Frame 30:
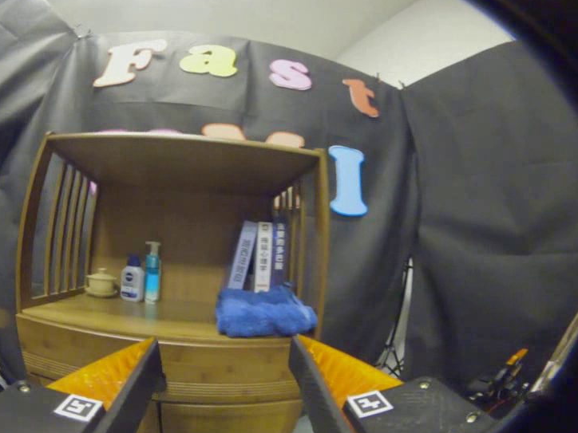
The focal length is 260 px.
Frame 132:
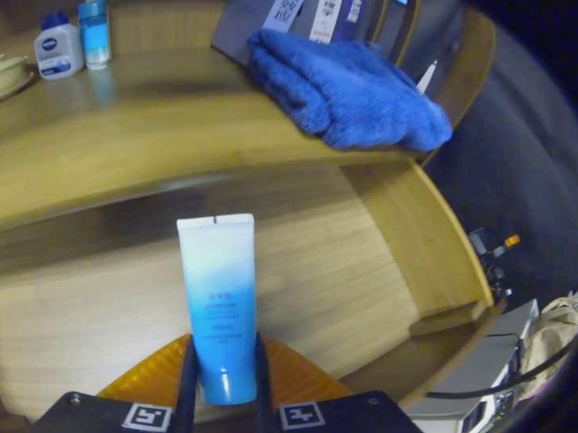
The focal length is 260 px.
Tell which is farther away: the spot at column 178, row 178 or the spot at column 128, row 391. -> the spot at column 178, row 178
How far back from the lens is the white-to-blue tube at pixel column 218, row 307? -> 11.0 cm
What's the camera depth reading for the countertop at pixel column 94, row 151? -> 9.8 cm
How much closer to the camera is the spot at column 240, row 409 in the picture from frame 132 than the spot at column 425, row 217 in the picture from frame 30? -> 111.8 cm
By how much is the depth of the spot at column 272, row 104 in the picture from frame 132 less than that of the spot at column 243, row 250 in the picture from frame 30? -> 50.0 cm
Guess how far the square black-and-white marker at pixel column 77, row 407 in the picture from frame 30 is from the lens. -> 3.9 cm
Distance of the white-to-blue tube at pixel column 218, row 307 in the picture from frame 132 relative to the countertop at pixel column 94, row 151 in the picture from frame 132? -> 10.7 cm
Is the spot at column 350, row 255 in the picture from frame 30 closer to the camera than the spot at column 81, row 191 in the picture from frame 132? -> no
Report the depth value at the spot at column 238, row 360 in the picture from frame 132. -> 10.8 cm
